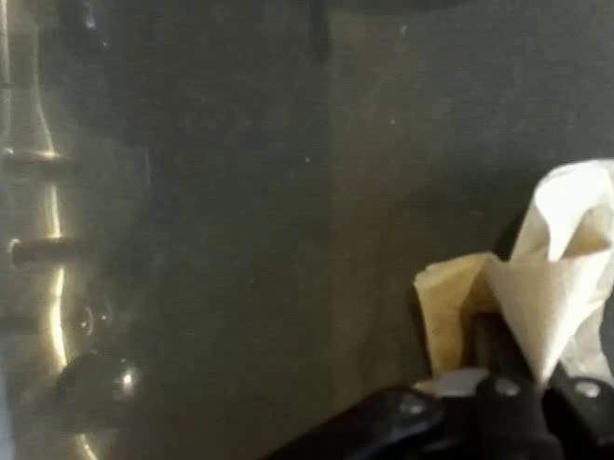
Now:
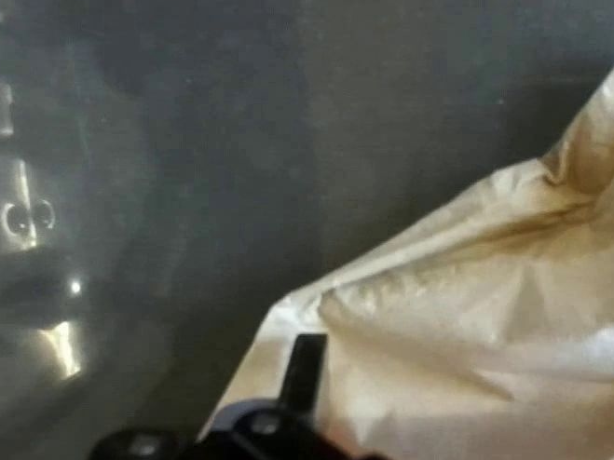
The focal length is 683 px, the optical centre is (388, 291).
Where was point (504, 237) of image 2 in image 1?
out of view
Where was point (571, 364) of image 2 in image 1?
out of view
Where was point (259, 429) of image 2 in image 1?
on the gripper
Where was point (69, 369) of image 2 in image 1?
out of view
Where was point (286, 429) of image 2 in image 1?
on the gripper
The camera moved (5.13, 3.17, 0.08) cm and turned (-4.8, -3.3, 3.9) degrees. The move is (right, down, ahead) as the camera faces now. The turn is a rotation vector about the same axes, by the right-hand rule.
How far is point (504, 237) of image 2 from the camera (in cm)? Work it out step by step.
Match in image 1: out of view, so can't triangulate
Estimated depth ≈ 16.2 cm
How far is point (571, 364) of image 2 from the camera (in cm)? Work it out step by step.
Match in image 1: out of view, so can't triangulate
Estimated depth ≈ 14.9 cm
